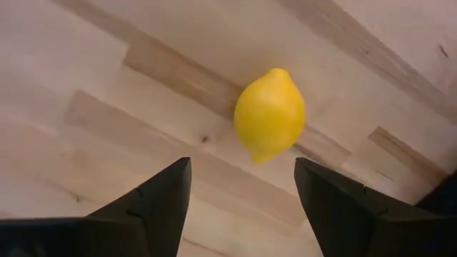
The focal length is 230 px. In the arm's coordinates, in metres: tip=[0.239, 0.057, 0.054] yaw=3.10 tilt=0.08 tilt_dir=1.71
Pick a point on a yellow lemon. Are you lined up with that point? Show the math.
Yellow lemon: at (270, 103)
Going straight down, the gripper lands at: (245, 135)
Offset right in the image ~ 0.013 m
Offset up in the image ~ 0.021 m
Image right, in the arm's axes = (cos(yaw), sin(yaw)) = (cos(3.10), sin(3.10)) = (-0.999, 0.042)
Image up, in the arm's axes = (-sin(yaw), cos(yaw)) = (-0.042, -0.999)
Move = offset right * image right + offset up * image up = 0.013 * (-0.999, 0.042) + 0.021 * (-0.042, -0.999) = (-0.014, -0.020) m
Target = tip + move = (0.239, 0.057) + (-0.014, -0.020) = (0.225, 0.037) m
Distance to move = sqrt((-0.014)**2 + (-0.020)**2) = 0.024 m
Lined up (within 0.02 m)? 0.024 >= 0.02, so no
